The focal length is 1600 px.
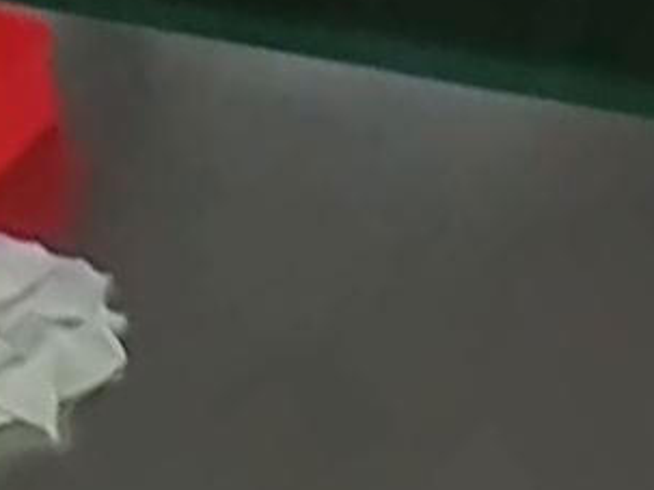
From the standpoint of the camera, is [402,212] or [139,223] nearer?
[139,223]

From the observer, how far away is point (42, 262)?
809mm

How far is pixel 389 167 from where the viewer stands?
1.025 m

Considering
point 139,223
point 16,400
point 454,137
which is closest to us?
point 16,400

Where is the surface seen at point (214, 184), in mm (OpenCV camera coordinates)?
(-65, -35, 921)

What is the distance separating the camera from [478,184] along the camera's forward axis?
3.456ft

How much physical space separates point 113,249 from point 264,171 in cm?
9.8

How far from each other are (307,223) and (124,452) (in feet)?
0.568

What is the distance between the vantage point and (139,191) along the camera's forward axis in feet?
3.006

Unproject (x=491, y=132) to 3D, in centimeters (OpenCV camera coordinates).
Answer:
(10.7, -7.3, 104.5)

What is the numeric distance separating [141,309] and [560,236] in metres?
0.308

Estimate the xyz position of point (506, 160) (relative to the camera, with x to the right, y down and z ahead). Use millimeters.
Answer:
(117, -55, 1048)

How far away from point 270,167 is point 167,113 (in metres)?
0.068

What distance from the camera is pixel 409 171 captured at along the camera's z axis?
3.384 feet

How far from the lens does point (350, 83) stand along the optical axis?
0.999 m

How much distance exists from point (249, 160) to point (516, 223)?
0.216 meters

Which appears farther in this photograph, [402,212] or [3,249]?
[402,212]

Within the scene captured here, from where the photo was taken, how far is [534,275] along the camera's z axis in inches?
42.35

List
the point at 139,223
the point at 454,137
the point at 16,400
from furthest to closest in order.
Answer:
the point at 454,137 → the point at 139,223 → the point at 16,400

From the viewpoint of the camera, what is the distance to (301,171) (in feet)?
3.092

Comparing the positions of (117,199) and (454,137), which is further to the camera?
(454,137)

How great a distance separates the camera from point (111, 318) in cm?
79.9

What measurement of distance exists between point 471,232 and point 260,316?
0.574 ft
